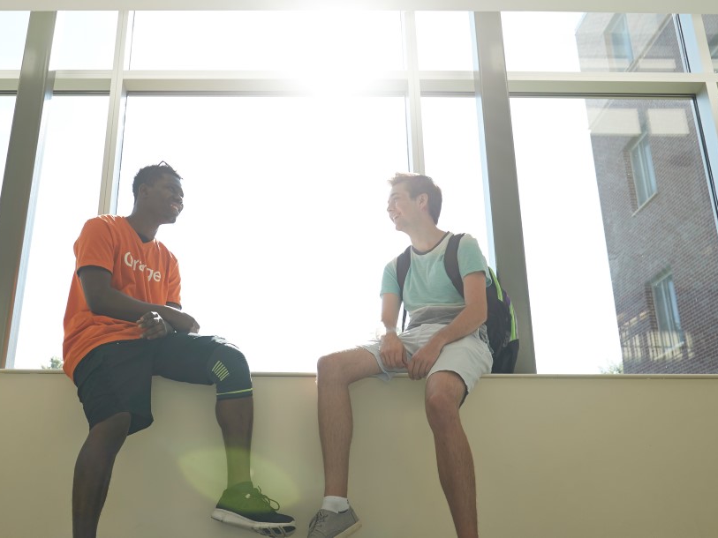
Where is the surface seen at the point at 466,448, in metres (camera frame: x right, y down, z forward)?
(0.30, 0.50, 1.99)

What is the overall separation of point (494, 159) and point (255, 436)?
1.73 metres

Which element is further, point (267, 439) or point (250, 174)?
point (250, 174)

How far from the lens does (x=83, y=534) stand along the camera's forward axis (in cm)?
177

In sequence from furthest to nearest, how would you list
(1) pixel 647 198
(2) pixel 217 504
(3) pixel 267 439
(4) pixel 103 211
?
(1) pixel 647 198, (4) pixel 103 211, (3) pixel 267 439, (2) pixel 217 504

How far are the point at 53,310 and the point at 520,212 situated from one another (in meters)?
2.20

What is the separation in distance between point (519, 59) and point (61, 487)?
301 centimetres

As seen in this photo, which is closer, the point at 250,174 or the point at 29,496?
the point at 29,496

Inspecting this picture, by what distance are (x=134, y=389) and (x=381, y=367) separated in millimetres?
827

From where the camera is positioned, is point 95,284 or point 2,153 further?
point 2,153

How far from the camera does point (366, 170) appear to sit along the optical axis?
351 cm

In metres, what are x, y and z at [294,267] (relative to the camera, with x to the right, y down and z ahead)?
(-0.31, -0.01, 3.33)

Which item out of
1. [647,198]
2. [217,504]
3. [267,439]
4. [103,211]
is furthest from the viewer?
[647,198]

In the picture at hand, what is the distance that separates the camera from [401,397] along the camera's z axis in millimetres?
2488

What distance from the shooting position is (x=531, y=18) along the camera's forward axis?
3.86m

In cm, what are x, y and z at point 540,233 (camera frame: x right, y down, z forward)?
(88, -18, 352)

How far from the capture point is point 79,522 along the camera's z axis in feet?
5.82

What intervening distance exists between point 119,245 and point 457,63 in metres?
2.15

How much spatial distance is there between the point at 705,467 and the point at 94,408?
207 cm

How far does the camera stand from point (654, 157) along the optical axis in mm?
3814

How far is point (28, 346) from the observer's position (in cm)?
299

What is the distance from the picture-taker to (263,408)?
8.02 feet

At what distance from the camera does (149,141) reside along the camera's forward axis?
344cm
